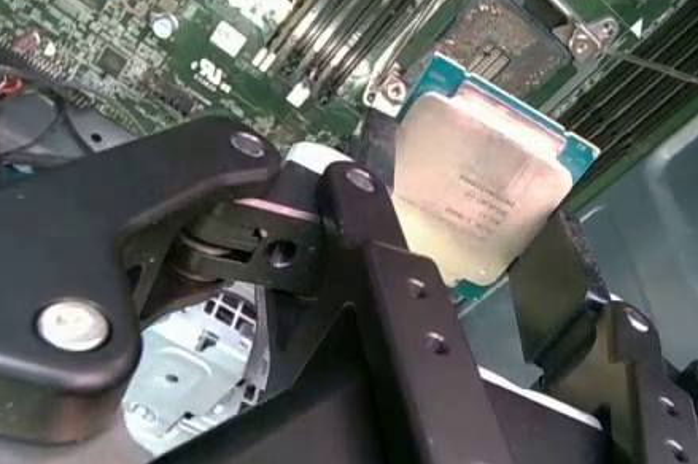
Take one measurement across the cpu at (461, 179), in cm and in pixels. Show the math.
Physical span ≈ 4.1 cm
Edges: (394, 138), (539, 226)
Apparent span = √((539 - 394)² + (226 - 138)²) = 170 px
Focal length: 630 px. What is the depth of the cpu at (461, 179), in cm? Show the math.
Distance from the camera = focal length · physical span / apparent span = 630 · 4.1 / 170 = 15.2 cm
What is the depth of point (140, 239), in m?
0.080
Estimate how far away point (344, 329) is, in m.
0.087
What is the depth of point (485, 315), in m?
0.346
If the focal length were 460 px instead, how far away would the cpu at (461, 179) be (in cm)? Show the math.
Distance from the camera = focal length · physical span / apparent span = 460 · 4.1 / 170 = 11.1 cm
